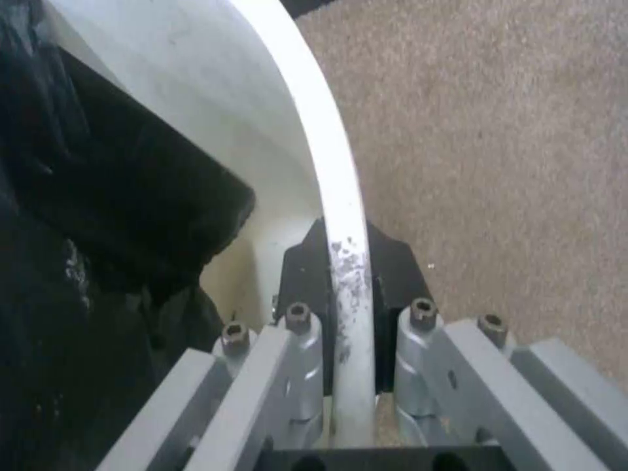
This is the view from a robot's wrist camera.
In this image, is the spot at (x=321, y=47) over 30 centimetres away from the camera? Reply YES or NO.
YES
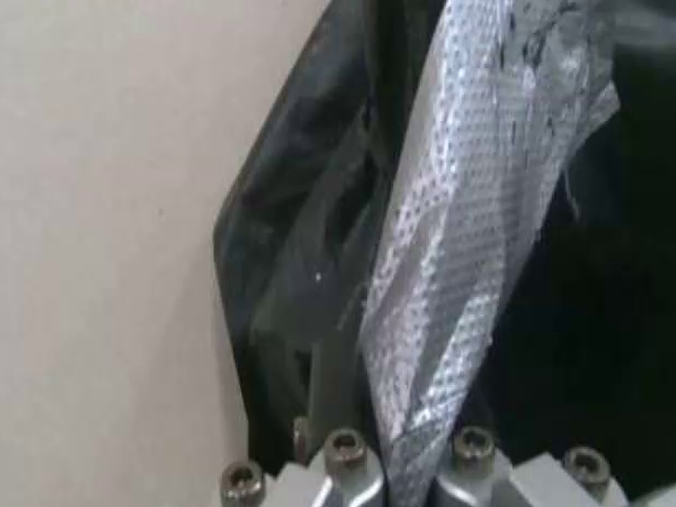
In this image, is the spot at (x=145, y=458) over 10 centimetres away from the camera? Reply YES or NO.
YES
